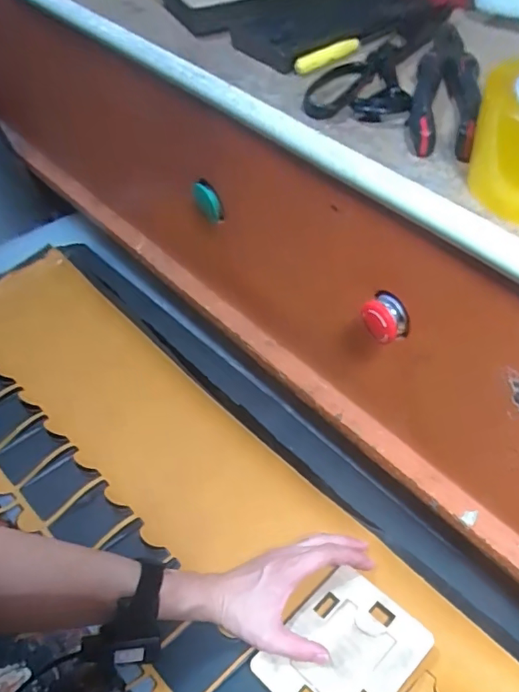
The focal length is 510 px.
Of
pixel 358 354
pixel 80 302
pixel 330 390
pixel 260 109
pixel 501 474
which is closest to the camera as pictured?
pixel 501 474

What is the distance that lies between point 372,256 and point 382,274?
16 mm

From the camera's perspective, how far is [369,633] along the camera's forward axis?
1.480 feet

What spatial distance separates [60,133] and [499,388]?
78.9cm

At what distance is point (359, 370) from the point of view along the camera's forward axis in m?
0.54

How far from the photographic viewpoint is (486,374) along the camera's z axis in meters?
0.38

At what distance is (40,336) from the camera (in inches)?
34.17

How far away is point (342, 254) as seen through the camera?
45.6cm

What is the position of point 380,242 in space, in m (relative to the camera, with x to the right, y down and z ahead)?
(0.096, -0.073, 0.407)

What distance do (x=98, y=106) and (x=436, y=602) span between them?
2.375 feet

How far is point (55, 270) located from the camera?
3.142 feet

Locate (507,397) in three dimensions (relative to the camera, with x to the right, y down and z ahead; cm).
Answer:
(19.0, 3.9, 36.6)

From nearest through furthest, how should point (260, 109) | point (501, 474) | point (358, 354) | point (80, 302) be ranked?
point (501, 474) < point (260, 109) < point (358, 354) < point (80, 302)

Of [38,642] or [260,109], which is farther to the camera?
[38,642]

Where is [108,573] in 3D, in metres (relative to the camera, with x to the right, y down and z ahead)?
(-0.130, 0.201, 0.440)

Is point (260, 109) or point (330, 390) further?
point (330, 390)

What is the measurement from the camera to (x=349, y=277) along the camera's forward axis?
0.46 meters

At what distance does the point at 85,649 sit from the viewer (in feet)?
1.51

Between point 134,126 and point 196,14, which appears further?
point 134,126

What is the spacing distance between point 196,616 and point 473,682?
28.1cm

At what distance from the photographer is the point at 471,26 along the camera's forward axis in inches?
22.85

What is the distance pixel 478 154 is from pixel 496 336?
11.8 cm

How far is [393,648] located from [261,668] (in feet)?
0.43
